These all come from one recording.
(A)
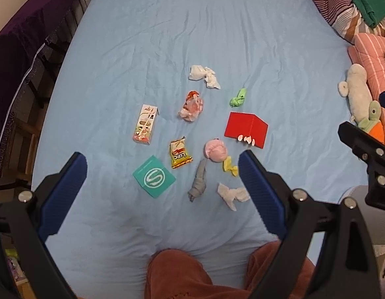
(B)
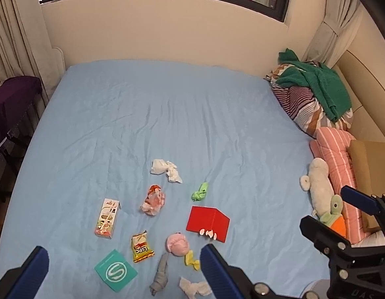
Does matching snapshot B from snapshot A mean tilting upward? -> yes
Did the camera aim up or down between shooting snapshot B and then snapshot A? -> down
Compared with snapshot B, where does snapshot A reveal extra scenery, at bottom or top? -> bottom
